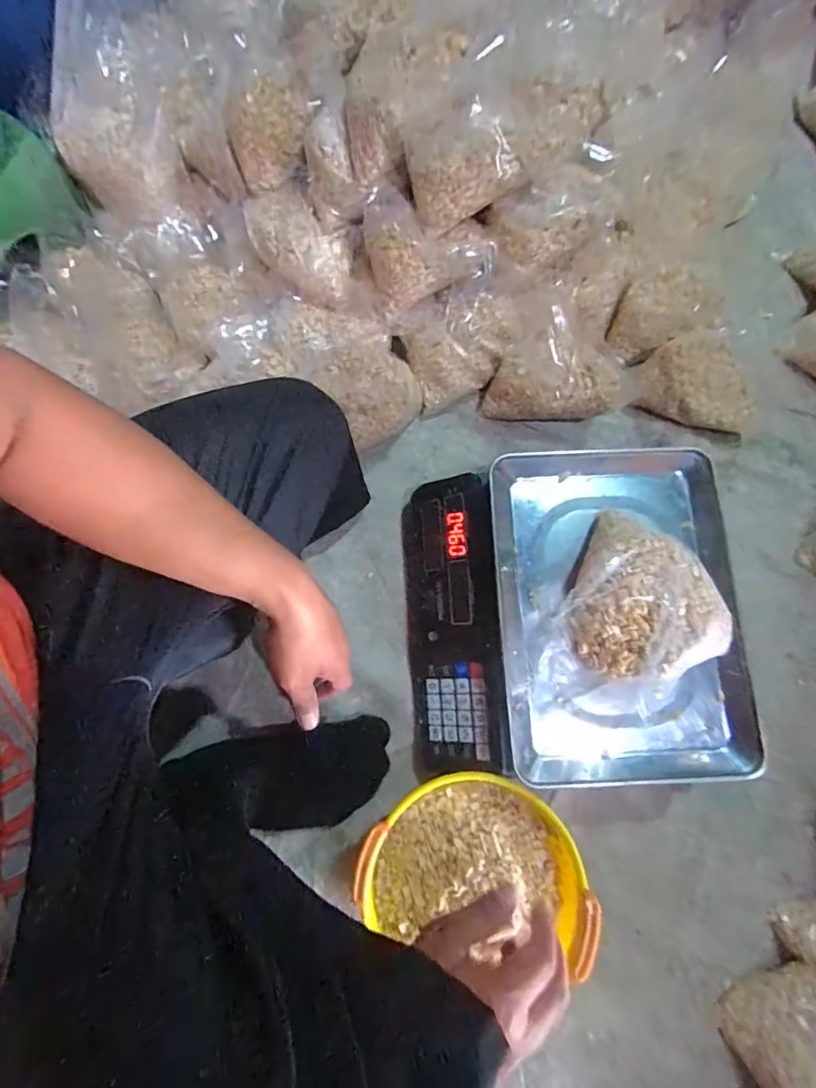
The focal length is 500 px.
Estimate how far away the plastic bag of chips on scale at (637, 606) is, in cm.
47.8
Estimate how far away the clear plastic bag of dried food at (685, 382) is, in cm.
62.7
